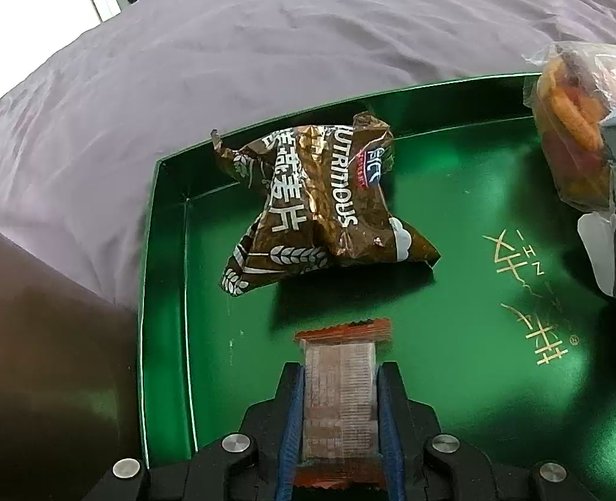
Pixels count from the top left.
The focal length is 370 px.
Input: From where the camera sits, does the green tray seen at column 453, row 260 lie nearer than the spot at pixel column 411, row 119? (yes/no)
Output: Yes
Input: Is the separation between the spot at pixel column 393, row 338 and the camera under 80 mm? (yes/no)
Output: No
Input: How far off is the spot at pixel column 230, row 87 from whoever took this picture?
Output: 235 mm
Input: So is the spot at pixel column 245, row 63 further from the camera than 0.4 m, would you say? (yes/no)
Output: No
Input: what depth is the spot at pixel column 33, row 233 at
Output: 204 mm
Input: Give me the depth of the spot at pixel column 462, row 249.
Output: 147 mm
